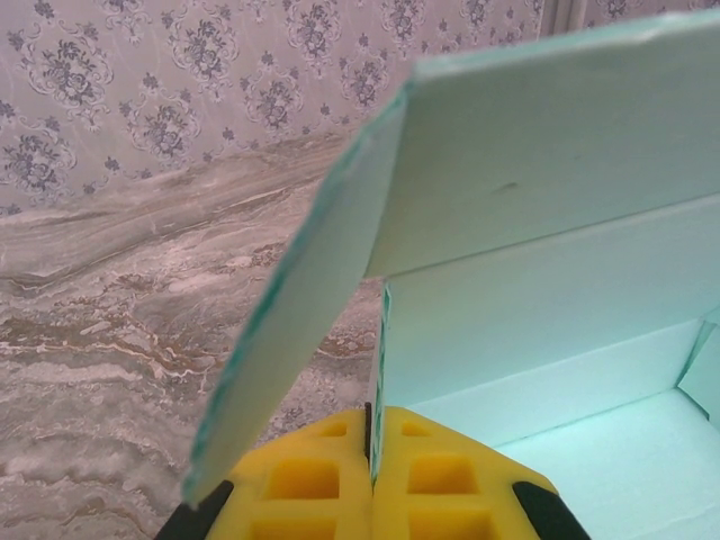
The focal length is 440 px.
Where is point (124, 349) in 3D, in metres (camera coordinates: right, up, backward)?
(-0.133, -0.043, -0.242)

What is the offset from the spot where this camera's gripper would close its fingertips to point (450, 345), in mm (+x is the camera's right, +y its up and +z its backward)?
(20, 17, -15)

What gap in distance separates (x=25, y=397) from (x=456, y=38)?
57.1 centimetres

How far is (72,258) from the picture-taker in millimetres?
320

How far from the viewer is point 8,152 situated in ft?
1.223

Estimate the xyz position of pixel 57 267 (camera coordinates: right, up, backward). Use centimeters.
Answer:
(-21.9, 0.3, -31.2)

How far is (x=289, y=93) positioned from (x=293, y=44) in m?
0.049

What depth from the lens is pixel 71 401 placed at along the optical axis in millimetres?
216

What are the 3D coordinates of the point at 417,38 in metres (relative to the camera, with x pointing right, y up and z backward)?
(0.063, 0.280, -0.530)

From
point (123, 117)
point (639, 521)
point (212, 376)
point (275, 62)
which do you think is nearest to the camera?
point (639, 521)

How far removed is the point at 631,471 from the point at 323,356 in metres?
0.142

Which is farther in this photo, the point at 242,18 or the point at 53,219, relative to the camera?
the point at 242,18

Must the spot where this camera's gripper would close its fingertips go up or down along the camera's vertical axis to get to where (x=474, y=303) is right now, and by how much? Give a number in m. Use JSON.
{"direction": "up", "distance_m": 0.028}

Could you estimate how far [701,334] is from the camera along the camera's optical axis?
162 millimetres

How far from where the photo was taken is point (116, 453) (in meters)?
0.191

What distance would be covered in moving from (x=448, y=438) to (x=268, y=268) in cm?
23.4

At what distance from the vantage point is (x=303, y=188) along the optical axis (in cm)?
38.6

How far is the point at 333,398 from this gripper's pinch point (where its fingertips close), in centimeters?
11.9

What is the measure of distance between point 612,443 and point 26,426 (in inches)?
10.19

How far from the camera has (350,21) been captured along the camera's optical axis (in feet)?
1.564

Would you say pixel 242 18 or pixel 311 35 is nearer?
pixel 242 18

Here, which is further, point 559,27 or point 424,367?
point 559,27

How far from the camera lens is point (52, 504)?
175mm

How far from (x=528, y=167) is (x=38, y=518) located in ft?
0.712

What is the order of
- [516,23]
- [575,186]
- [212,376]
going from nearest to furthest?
[575,186], [212,376], [516,23]

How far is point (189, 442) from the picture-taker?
194 millimetres

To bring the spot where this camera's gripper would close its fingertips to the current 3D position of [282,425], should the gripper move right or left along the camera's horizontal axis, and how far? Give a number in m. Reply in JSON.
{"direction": "left", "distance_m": 0.038}
